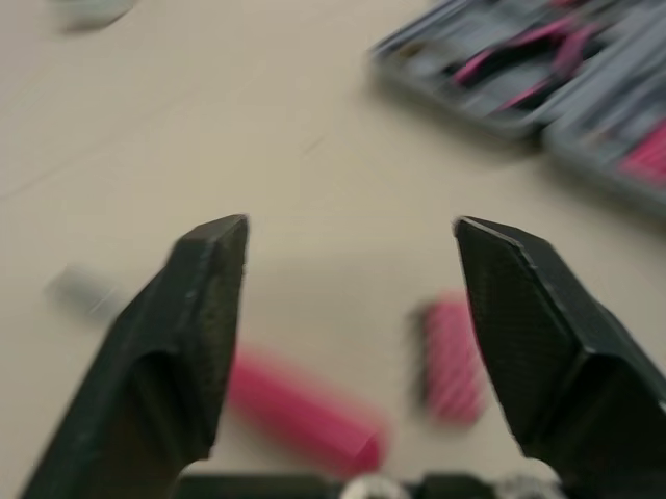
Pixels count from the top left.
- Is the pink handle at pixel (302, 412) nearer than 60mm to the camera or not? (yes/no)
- No.
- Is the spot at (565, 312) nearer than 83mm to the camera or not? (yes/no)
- Yes.
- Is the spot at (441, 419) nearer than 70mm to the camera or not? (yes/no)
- No.
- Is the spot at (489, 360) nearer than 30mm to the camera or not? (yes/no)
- No.
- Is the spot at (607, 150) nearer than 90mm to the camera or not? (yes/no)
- No.
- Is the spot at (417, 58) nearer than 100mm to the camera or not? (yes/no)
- No.
